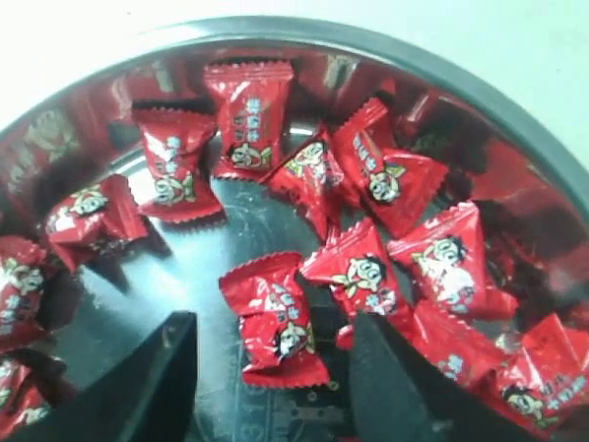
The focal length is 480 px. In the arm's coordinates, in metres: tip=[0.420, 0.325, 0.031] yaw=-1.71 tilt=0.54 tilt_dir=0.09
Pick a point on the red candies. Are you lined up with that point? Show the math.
Red candies: pixel (274, 317)
Going straight down, the gripper lands at: (288, 335)
Gap right in the picture: about -0.005 m
Gap up in the picture: about 0.005 m
Picture right, in the arm's axes = (cos(yaw), sin(yaw)) = (cos(-1.71), sin(-1.71)) = (-0.139, -0.990)
Picture up, in the arm's axes = (-sin(yaw), cos(yaw)) = (0.990, -0.139)
Move = gap right * picture right + gap up * picture up = -0.005 * (-0.139, -0.990) + 0.005 * (0.990, -0.139) = (0.006, 0.004) m
Target = tip + move = (0.420, 0.325) + (0.006, 0.004) = (0.426, 0.329) m
Distance to move = sqrt(0.006^2 + 0.004^2) = 0.007 m
Lined up (within 0.02 m)? 0.007 < 0.02, so yes
